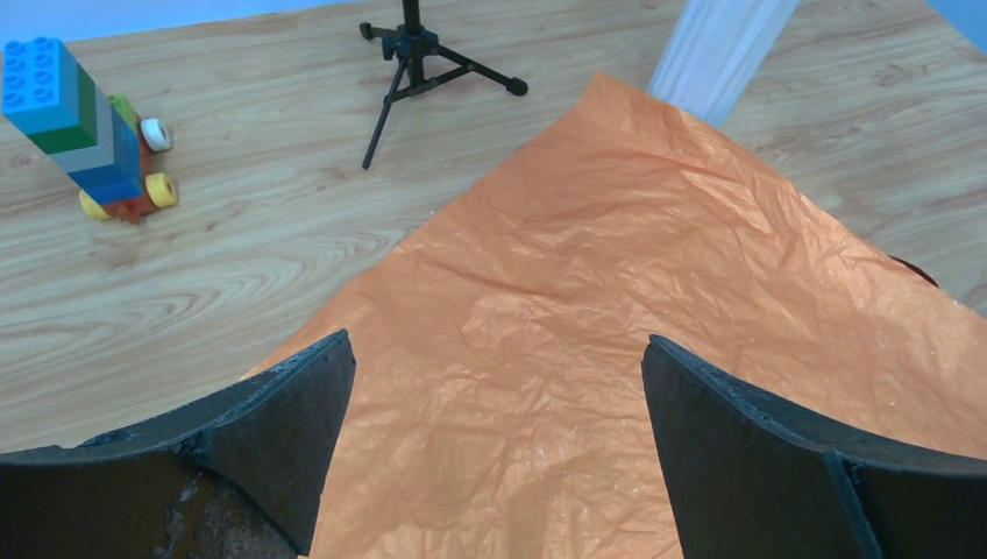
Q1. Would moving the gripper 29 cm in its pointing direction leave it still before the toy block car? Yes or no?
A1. no

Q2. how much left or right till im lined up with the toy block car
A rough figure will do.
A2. left by 28 cm

